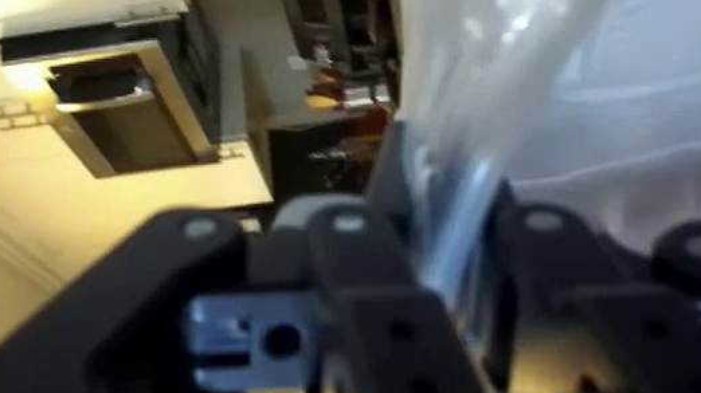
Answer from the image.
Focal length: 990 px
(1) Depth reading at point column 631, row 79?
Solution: Somewhere near 20.2 cm.
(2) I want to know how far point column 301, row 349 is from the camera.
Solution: Around 12.5 cm.
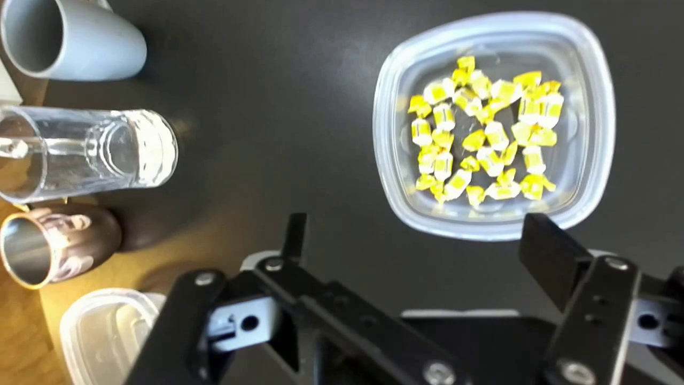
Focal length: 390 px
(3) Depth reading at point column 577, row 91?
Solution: Somewhere near 31.5 cm.
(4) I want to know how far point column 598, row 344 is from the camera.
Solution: Around 7.6 cm.
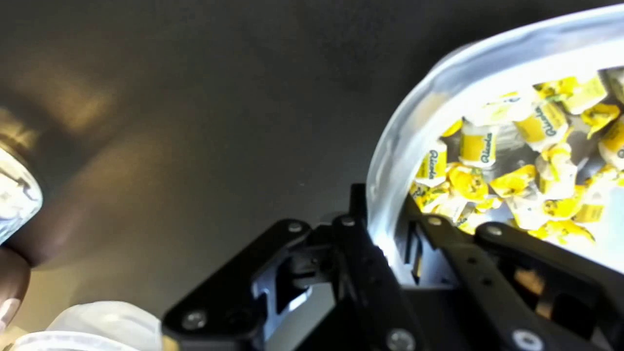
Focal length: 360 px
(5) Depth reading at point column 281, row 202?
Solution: Somewhere near 24.1 cm.
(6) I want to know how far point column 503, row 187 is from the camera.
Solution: Around 18.1 cm.
